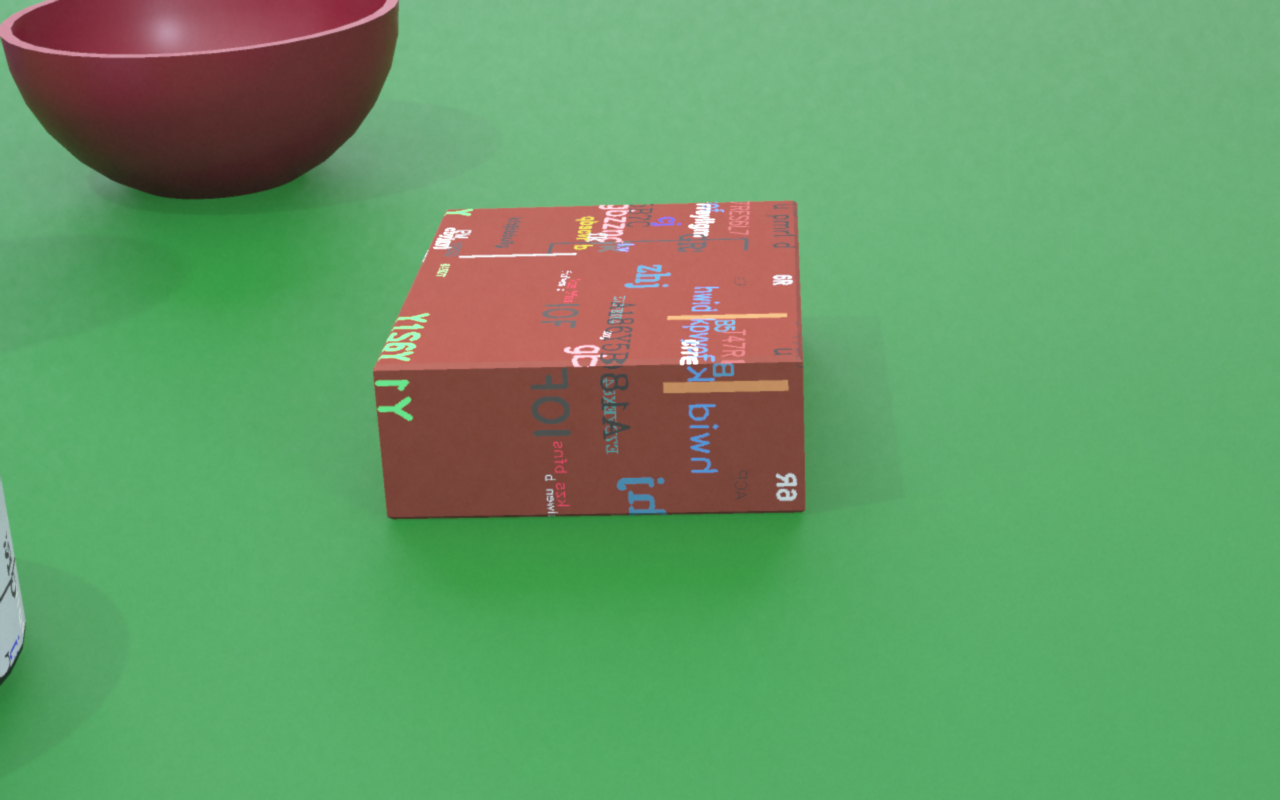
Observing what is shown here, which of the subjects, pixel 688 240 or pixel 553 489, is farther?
pixel 688 240

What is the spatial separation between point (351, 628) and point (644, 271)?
9.7 cm

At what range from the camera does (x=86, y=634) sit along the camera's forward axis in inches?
13.26

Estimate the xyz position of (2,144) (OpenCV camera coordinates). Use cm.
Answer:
(-17.9, -7.2, 61.1)

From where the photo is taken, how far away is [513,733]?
30.4 cm

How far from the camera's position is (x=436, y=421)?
36.2 centimetres

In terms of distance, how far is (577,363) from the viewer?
35.7 cm

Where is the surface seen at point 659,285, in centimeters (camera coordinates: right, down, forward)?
(0.4, -2.1, 39.0)

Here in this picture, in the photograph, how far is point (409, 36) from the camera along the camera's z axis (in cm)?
71.5

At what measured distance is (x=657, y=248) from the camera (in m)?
0.409

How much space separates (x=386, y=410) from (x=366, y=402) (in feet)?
0.194

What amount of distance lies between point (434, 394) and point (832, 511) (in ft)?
0.228

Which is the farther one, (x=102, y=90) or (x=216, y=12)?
(x=216, y=12)

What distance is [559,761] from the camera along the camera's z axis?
0.973ft

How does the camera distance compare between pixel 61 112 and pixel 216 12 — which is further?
pixel 216 12

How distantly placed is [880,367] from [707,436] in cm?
7.5

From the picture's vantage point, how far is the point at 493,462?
1.196 ft

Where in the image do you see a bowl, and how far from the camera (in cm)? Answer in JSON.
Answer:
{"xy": [201, 96], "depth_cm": 51.5}
